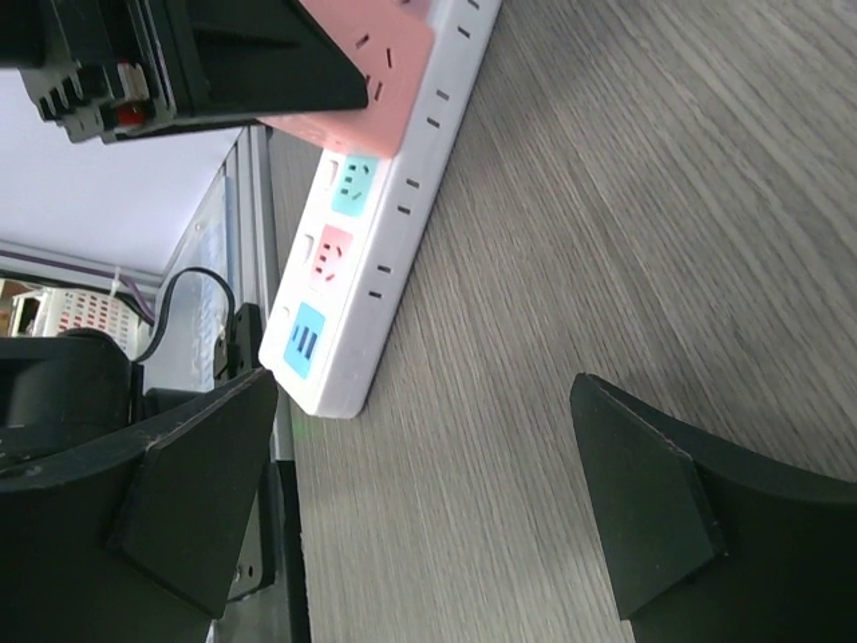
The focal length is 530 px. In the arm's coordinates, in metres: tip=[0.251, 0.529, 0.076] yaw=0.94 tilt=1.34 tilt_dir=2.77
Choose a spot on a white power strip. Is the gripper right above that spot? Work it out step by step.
White power strip: at (367, 210)
Spot straight below the gripper: (540, 409)
Error right in the picture: about -0.068 m
Error up in the picture: about 0.098 m
Picture right, in the arm's axes = (cos(yaw), sin(yaw)) = (cos(0.94), sin(0.94)) = (0.590, 0.808)
Picture up, in the arm's axes = (-sin(yaw), cos(yaw)) = (-0.808, 0.590)
Move = error right * picture right + error up * picture up = -0.068 * (0.590, 0.808) + 0.098 * (-0.808, 0.590) = (-0.119, 0.003) m
Target = tip + move = (0.251, 0.529) + (-0.119, 0.003) = (0.132, 0.532) m
Length of the move = sqrt((-0.119)^2 + 0.003^2) = 0.119 m
Lined up (within 0.02 m)? 0.119 >= 0.02, so no
